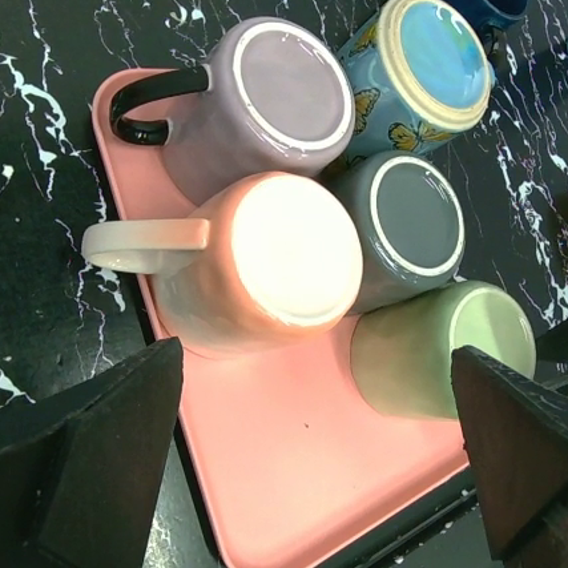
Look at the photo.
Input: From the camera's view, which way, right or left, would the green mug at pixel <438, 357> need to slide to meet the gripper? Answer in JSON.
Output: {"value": "left"}
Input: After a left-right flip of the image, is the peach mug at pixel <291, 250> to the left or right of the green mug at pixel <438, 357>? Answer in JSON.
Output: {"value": "right"}
